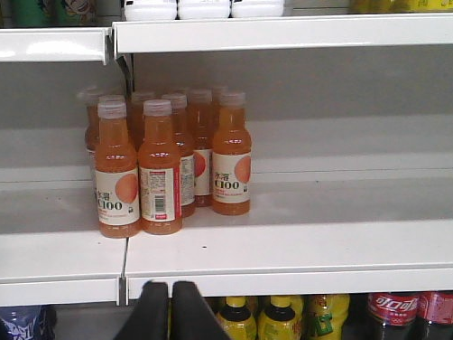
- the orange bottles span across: 5.9 centimeters
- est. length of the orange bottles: 19.9 centimeters
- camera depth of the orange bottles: 64.4 centimeters
